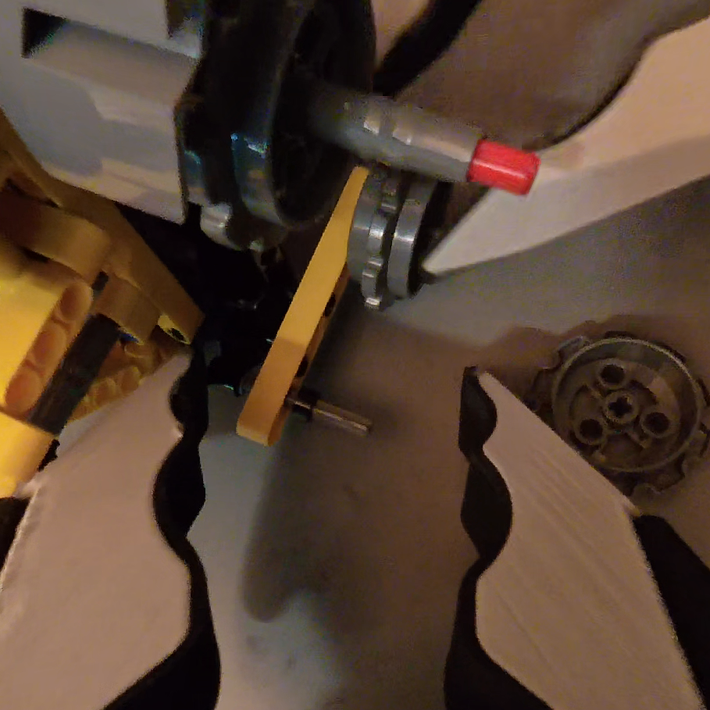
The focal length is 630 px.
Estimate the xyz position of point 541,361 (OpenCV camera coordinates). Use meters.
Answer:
(0.046, 0.003, 0.157)

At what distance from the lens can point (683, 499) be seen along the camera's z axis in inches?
5.47

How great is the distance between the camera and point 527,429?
11.0 centimetres

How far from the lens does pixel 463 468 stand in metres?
0.149

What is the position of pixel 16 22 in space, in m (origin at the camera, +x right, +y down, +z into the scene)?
(-0.032, -0.030, 0.063)

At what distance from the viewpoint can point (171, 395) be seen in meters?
0.112

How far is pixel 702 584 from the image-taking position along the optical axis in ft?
0.256

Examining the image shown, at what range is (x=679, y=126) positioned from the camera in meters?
0.101

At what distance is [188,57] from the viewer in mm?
67

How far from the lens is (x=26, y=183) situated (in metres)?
0.096

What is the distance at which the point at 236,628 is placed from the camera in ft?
0.465

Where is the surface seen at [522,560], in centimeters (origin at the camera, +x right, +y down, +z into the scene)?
(2.2, 2.8, 8.1)
